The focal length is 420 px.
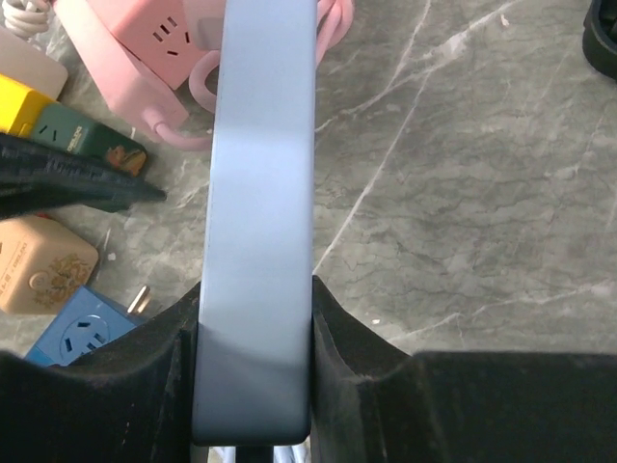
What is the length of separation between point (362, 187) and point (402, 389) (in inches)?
9.30

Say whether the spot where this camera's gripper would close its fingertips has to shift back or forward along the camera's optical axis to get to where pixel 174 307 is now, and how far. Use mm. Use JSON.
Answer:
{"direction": "back", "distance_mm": 42}

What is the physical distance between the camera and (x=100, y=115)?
0.34 metres

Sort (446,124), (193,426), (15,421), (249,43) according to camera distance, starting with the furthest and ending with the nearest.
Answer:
1. (446,124)
2. (249,43)
3. (193,426)
4. (15,421)

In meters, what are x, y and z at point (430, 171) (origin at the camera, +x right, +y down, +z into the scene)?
(0.074, -0.037, 0.263)

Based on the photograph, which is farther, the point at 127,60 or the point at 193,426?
the point at 127,60

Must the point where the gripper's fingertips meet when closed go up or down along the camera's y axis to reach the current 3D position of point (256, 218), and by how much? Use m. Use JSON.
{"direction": "up", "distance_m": 0.021}

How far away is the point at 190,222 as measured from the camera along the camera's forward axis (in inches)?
11.78

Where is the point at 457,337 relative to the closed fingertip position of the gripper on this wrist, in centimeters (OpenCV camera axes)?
(10.0, 4.2, 9.5)

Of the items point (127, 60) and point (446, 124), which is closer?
point (127, 60)

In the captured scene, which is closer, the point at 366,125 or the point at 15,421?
the point at 15,421

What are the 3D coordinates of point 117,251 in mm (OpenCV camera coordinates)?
(-147, 15, 311)

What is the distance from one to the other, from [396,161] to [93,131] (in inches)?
7.96

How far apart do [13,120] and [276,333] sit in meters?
0.28

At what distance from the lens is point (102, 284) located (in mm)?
310

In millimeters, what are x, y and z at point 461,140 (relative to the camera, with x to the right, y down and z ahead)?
(93, -56, 261)

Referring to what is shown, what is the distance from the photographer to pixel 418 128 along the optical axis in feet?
0.88

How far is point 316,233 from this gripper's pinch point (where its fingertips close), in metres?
0.13

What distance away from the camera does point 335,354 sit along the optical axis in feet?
0.26

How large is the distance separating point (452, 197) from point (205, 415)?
0.21 meters

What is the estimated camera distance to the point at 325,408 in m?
0.09

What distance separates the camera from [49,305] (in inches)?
11.24

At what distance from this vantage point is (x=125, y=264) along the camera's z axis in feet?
1.01

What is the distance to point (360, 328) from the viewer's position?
0.312 ft

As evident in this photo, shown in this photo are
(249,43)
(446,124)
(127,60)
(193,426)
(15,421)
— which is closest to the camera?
(15,421)

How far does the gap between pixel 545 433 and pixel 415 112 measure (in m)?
0.26

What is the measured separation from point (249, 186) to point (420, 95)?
0.669 feet
